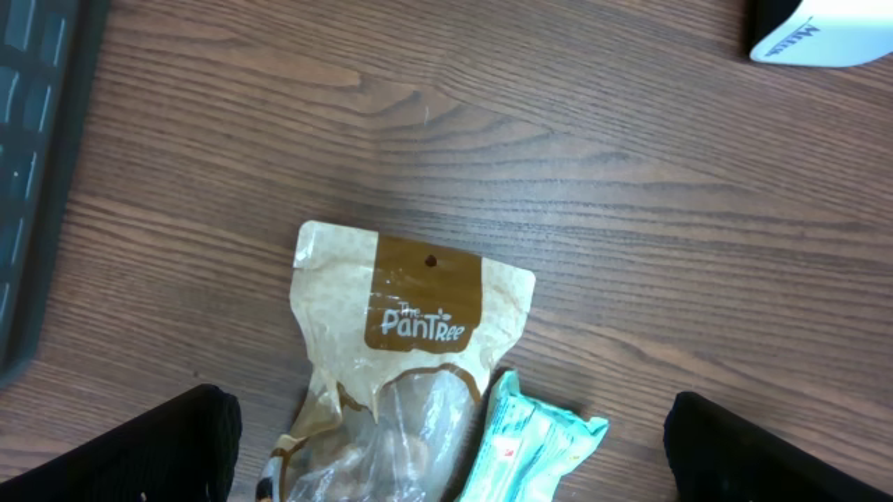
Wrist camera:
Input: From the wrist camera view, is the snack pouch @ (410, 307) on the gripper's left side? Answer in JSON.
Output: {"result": true}
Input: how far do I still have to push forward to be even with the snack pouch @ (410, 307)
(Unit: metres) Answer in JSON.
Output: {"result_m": 0.142}
